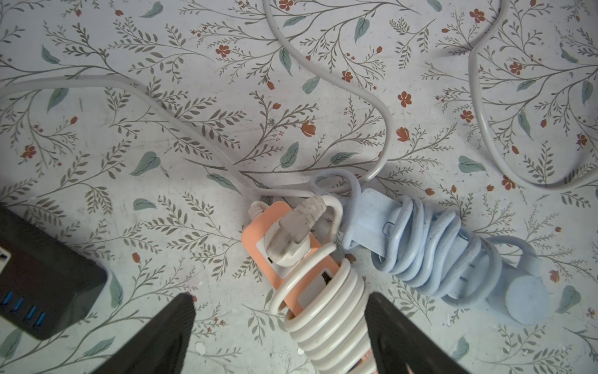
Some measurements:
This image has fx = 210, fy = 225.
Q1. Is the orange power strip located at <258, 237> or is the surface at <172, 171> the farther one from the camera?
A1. The surface at <172, 171>

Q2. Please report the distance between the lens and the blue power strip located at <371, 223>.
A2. About 172 mm

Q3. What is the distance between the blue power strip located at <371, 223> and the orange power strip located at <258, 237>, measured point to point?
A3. About 93 mm

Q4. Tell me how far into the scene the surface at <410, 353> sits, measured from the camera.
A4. About 65 mm

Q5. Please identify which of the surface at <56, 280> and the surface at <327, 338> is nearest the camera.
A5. The surface at <327, 338>

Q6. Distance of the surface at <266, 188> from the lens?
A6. About 211 mm

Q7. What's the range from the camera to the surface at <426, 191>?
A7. About 212 mm

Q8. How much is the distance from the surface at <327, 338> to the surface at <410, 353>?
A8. About 83 mm

